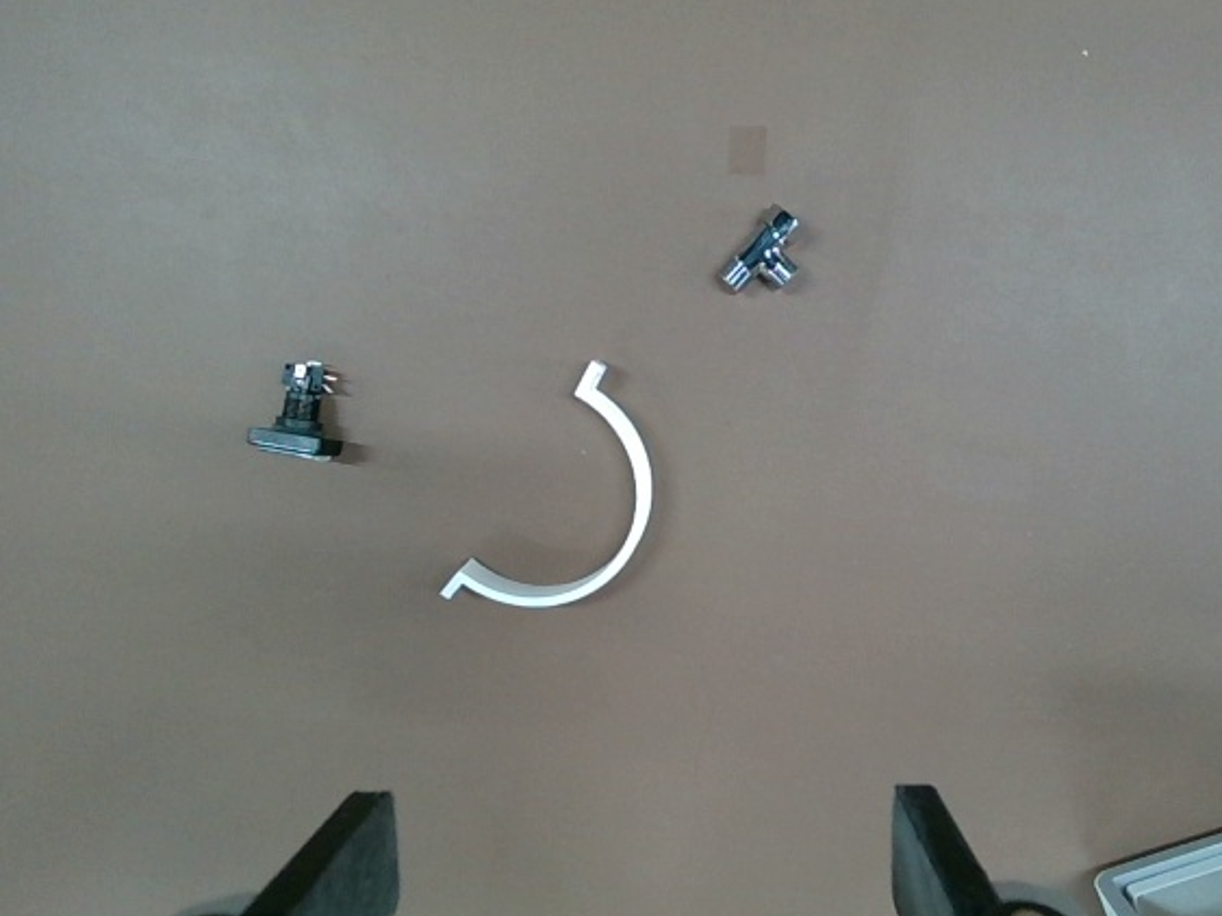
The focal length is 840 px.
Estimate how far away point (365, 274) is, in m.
0.566
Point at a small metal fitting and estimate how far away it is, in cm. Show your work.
Position in the image: (765, 261)
Endpoints: (750, 244), (793, 277)
Span in pixels = sqrt((793 - 750)^2 + (277 - 244)^2) = 54 px
Real span ≈ 3.5 cm
Distance = focal length * real span / span in pixels = 840 * 3.5 / 54 = 54.4 cm
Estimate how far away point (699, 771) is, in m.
0.613
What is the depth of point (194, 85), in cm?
55.1
